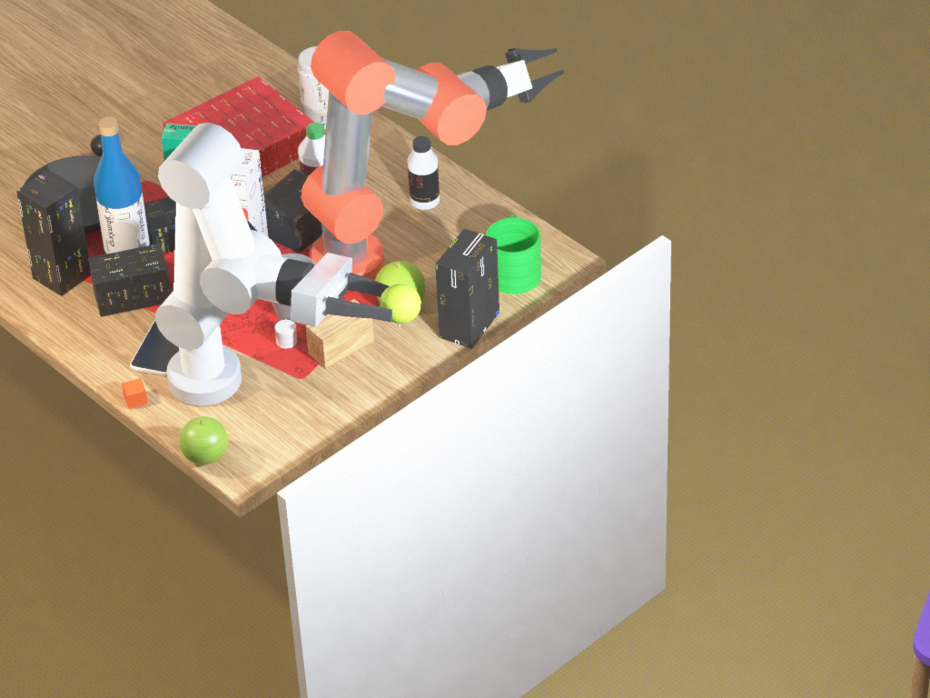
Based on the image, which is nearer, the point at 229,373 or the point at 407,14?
the point at 229,373

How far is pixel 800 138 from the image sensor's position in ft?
20.310

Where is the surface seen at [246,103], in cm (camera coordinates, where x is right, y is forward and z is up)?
(-38.4, 509.8, 43.2)

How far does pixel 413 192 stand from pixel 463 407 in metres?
0.569

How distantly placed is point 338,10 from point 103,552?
170.9cm

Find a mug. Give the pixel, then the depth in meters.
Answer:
(517, 254), 4.736 meters

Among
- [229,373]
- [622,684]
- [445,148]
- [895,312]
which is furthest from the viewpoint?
[445,148]

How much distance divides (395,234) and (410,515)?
58.3 cm

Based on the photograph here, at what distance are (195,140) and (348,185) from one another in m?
0.444

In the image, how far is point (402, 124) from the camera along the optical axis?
627.3cm

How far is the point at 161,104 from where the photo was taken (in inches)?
204.77

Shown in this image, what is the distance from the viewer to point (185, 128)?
4891 millimetres

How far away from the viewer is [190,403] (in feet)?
15.163

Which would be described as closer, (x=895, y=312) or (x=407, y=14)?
(x=895, y=312)

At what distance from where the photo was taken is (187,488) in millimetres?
5491

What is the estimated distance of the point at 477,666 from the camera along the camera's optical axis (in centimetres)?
493.0

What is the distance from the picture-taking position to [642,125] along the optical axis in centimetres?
624.1

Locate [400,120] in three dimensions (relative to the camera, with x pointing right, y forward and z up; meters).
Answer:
(-0.139, 6.285, 0.496)
